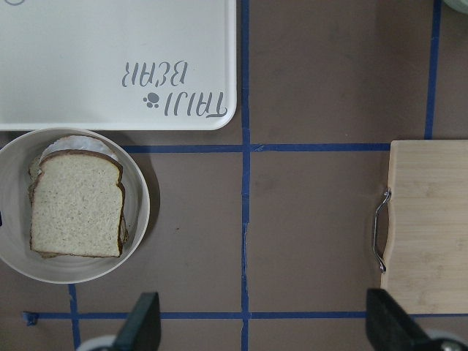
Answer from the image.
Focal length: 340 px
The horizontal offset in the image from the tool tip to the plate near x=62, y=270 is 24.9 cm to the left.
The axial distance from the jaws to the bread near x=78, y=191 is 25.1 cm.
Horizontally, the bread near x=78, y=191 is offset from the gripper to the left.
The approach depth from the fingertips to the plate near x=62, y=270 is about 29.2 cm.
The vertical component of the bread near x=78, y=191's offset from the gripper axis, in the wrist image, is 1.0 cm up.
